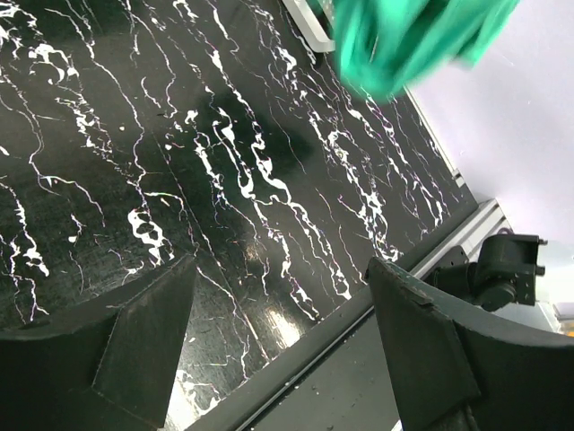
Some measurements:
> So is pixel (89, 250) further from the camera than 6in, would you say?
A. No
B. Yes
B
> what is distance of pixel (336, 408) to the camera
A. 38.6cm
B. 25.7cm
A
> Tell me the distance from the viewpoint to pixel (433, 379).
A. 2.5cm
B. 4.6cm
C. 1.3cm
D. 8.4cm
D
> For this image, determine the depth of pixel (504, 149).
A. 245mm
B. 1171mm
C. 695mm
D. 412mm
C
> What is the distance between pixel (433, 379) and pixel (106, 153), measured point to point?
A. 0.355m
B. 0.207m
A
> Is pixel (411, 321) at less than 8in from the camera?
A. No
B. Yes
B
